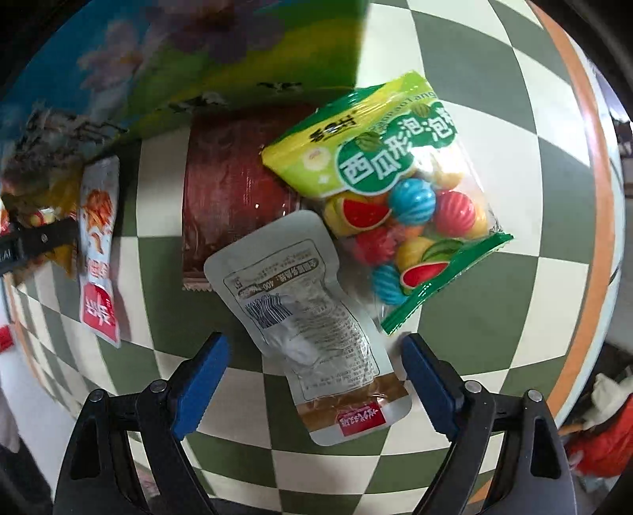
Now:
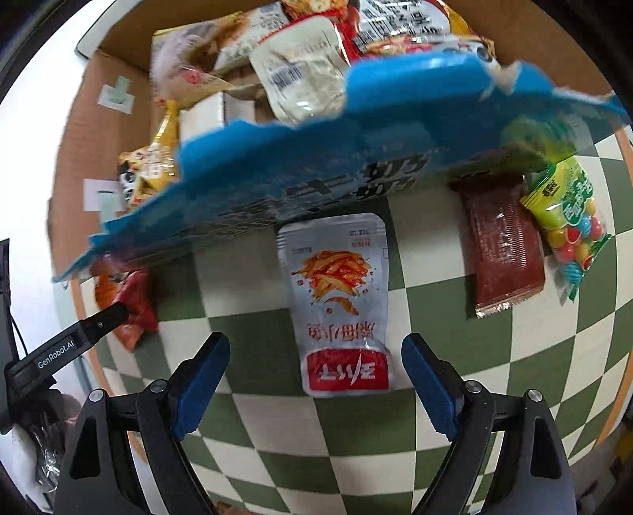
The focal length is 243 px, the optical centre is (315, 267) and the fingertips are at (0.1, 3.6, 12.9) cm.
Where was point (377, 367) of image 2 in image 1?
[109, 312]
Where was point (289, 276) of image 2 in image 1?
[80, 209]
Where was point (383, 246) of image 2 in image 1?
[115, 188]
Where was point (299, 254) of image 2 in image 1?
[84, 190]
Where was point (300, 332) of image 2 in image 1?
[78, 261]
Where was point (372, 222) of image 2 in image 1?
[116, 165]
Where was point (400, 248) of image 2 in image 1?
[138, 194]
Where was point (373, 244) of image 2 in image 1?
[114, 187]
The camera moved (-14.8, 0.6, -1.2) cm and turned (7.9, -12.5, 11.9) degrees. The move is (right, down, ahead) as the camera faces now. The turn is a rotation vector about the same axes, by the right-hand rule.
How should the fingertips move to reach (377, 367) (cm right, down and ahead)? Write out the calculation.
Match in image 1: (109, 312)
Lens distortion: too large to triangulate
Estimated depth ≈ 15.9 cm
Right of the camera ≈ 4.4 cm
Down from the camera ≈ 7.1 cm
From the fingertips = (right, down, depth) - fingertips = (4.4, 7.1, 15.9) - (0.1, 3.6, 12.9) = (4.3, 3.5, 3.0) cm
If I closed now, would that point be between the fingertips? no
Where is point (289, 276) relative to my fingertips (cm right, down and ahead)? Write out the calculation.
Match in image 1: (80, 209)
Lens distortion: too large to triangulate
Estimated depth ≈ 16.7 cm
Right of the camera = (x - centre x) × depth / focal length = (289 - 315) × 16.7 / 243 = -1.8 cm
Down from the camera = (y - centre y) × depth / focal length = (276 - 267) × 16.7 / 243 = 0.6 cm
From the fingertips = (right, down, depth) - fingertips = (-1.8, 0.6, 16.7) - (0.1, 3.6, 12.9) = (-1.9, -3.0, 3.8) cm
If I closed now, would that point be between the fingertips? no
